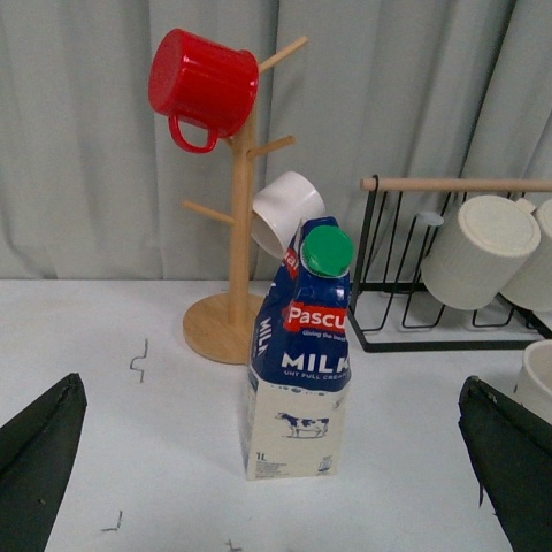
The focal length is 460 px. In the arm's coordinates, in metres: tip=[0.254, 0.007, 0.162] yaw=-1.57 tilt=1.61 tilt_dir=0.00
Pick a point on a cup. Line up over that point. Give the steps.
Cup: at (202, 85)
Going straight down, the gripper lands: below the picture
Error right in the picture ≈ -0.025 m
Error up in the picture ≈ 0.302 m
Picture right, in the arm's axes = (cos(yaw), sin(yaw)) = (cos(-1.57), sin(-1.57)) = (0.001, -1.000)
Picture up, in the arm's axes = (-sin(yaw), cos(yaw)) = (1.000, 0.001)
Move = error right * picture right + error up * picture up = -0.025 * (0.001, -1.000) + 0.302 * (1.000, 0.001) = (0.302, 0.025) m
New position = tip + move = (0.254, 0.007) + (0.302, 0.025) = (0.556, 0.032) m
Length of the move = sqrt(0.302^2 + 0.025^2) = 0.303 m
Already lined up (within 0.02 m)? 0.303 >= 0.02, so no
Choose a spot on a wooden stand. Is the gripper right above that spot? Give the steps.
Wooden stand: at (217, 322)
Going straight down, the gripper lands: below the picture
Error right in the picture ≈ -0.005 m
Error up in the picture ≈ 0.369 m
Picture right, in the arm's axes = (cos(yaw), sin(yaw)) = (cos(-1.57), sin(-1.57)) = (0.001, -1.000)
Picture up, in the arm's axes = (-sin(yaw), cos(yaw)) = (1.000, 0.001)
Move = error right * picture right + error up * picture up = -0.005 * (0.001, -1.000) + 0.369 * (1.000, 0.001) = (0.369, 0.005) m
New position = tip + move = (0.254, 0.007) + (0.369, 0.005) = (0.623, 0.012) m
Length of the move = sqrt(0.369^2 + 0.005^2) = 0.369 m
Lined up (within 0.02 m)? 0.369 >= 0.02, so no
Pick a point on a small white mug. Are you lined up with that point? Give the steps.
Small white mug: at (483, 244)
Going straight down, the gripper lands: below the picture
Error right in the picture ≈ 0.233 m
Error up in the picture ≈ 0.304 m
Picture right, in the arm's axes = (cos(yaw), sin(yaw)) = (cos(-1.57), sin(-1.57)) = (0.001, -1.000)
Picture up, in the arm's axes = (-sin(yaw), cos(yaw)) = (1.000, 0.001)
Move = error right * picture right + error up * picture up = 0.233 * (0.001, -1.000) + 0.304 * (1.000, 0.001) = (0.304, -0.233) m
New position = tip + move = (0.254, 0.007) + (0.304, -0.233) = (0.558, -0.226) m
Length of the move = sqrt(0.304^2 + (-0.233)^2) = 0.383 m
Lined up (within 0.02 m)? 0.383 >= 0.02, so no
